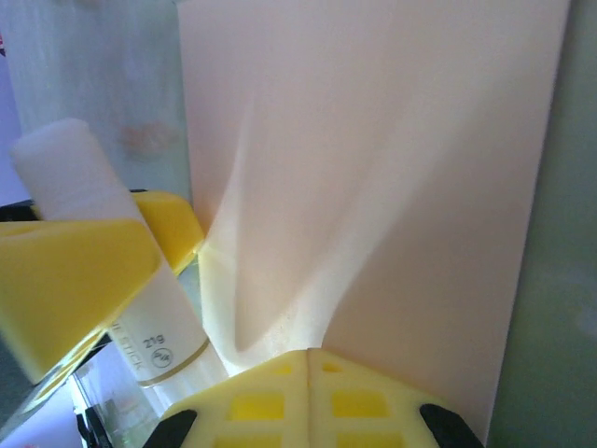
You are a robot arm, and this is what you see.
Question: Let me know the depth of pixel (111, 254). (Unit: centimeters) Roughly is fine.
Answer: 9 cm

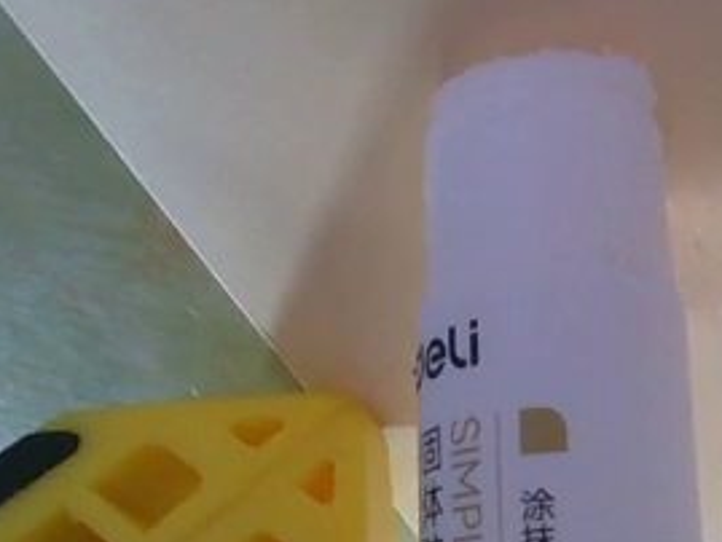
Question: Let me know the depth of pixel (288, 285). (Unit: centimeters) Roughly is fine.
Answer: 14 cm

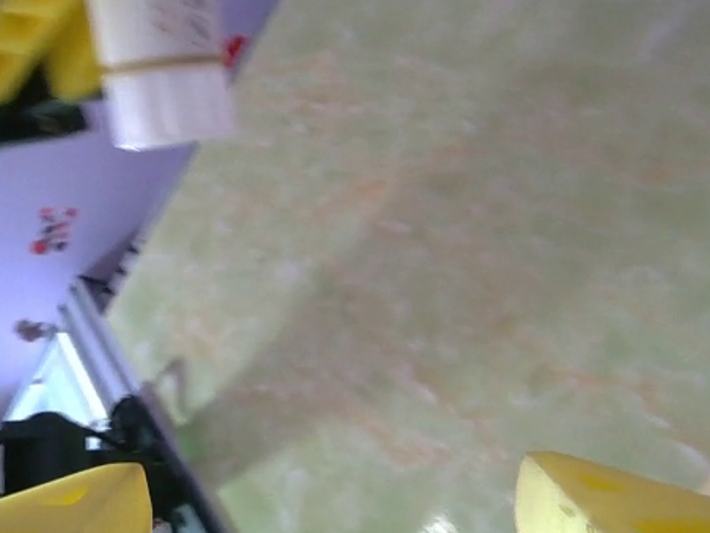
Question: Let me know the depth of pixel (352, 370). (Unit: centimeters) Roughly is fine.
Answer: 44 cm

